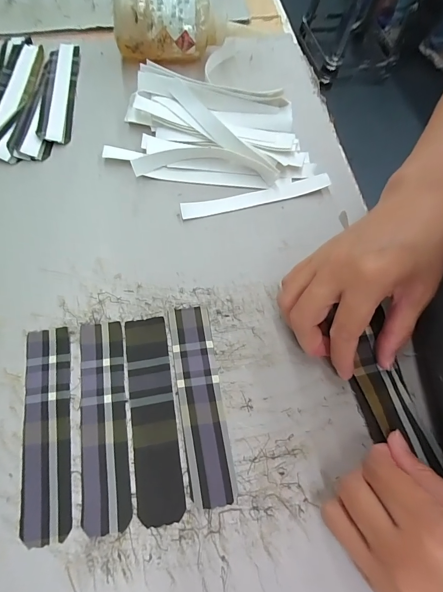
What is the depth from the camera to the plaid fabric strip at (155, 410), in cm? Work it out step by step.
Edge pixels: (142, 320), (163, 525)
Physical span across the line of sight ≈ 14.9 cm
Span in the image = √((163 - 142)² + (525 - 320)²) = 206 px
Focal length ≈ 330 px
Depth = focal length × physical span / span in the image = 330 × 14.9 / 206 = 23.9 cm
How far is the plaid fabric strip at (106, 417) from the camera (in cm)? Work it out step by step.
Edge pixels: (103, 325), (107, 533)
Physical span across the line of sight ≈ 14.9 cm
Span in the image = √((107 - 103)² + (533 - 325)²) = 208 px
Depth = focal length × physical span / span in the image = 330 × 14.9 / 208 = 23.6 cm
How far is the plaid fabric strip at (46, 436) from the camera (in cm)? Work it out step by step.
Edge pixels: (46, 329), (46, 545)
Physical span across the line of sight ≈ 15.2 cm
Span in the image = 545 - 329 = 216 px
Depth = focal length × physical span / span in the image = 330 × 15.2 / 216 = 23.2 cm
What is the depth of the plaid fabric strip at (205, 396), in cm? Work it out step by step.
Edge pixels: (189, 307), (215, 508)
Physical span across the line of sight ≈ 14.9 cm
Span in the image = √((215 - 189)² + (508 - 307)²) = 203 px
Depth = focal length × physical span / span in the image = 330 × 14.9 / 203 = 24.2 cm
